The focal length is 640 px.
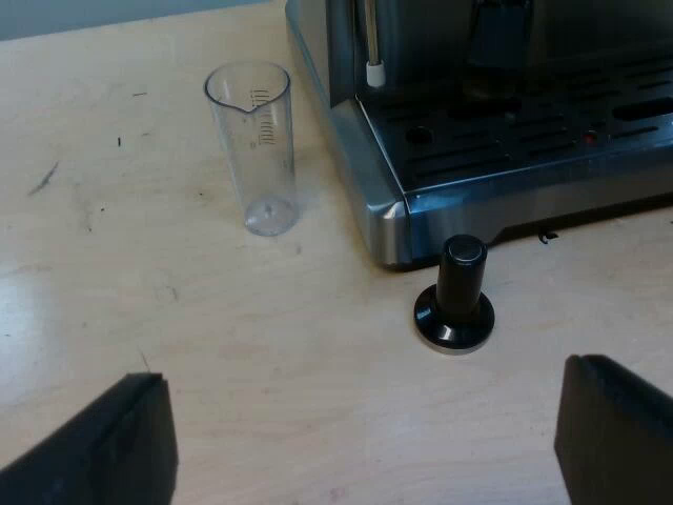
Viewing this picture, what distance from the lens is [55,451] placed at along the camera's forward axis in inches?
3.40

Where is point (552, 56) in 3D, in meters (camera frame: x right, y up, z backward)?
(0.158, 0.162, -0.490)

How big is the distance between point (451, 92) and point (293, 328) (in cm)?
21.2

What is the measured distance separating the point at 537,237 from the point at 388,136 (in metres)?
0.13

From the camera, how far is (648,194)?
44.0 cm

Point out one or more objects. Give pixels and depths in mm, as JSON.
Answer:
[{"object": "espresso machine", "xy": [505, 158], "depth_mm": 421}, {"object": "tamper", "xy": [454, 297], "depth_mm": 365}]

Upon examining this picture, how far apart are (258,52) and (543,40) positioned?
27.5 cm

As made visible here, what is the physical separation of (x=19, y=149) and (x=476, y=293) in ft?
1.30

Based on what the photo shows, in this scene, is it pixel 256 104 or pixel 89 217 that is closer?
pixel 256 104

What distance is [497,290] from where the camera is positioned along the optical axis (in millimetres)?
418

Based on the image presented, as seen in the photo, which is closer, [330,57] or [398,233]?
[398,233]

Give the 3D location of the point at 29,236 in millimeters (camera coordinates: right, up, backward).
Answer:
(-226, 23, -461)

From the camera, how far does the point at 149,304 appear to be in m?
0.42

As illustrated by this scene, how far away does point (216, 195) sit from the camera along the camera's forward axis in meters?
0.49

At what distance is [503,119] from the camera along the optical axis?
0.45 meters

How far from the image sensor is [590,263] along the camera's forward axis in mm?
433

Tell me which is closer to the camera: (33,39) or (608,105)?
(608,105)

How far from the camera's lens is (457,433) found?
0.35 meters
